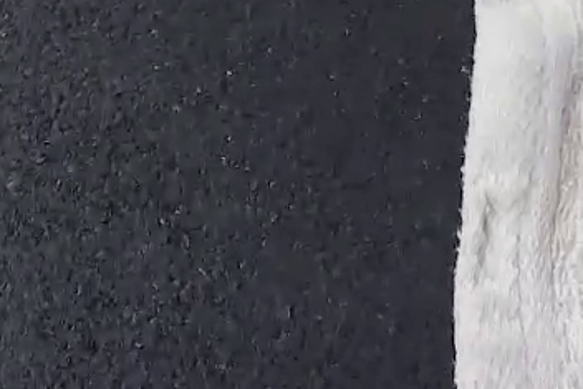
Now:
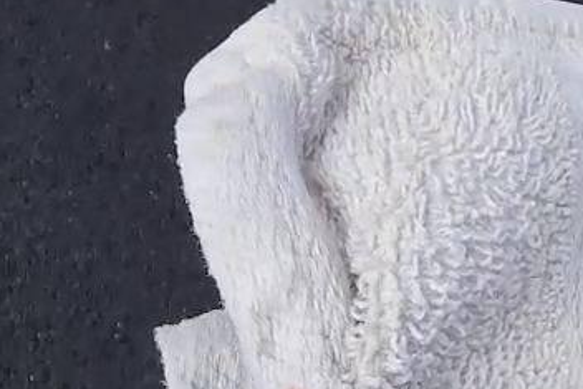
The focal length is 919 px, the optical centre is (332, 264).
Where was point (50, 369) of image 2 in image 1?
out of view
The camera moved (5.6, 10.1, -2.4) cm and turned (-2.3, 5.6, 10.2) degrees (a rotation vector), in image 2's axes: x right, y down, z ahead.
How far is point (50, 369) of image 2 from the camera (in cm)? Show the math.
Match in image 1: out of view, so can't triangulate
Estimated depth ~ 16.3 cm
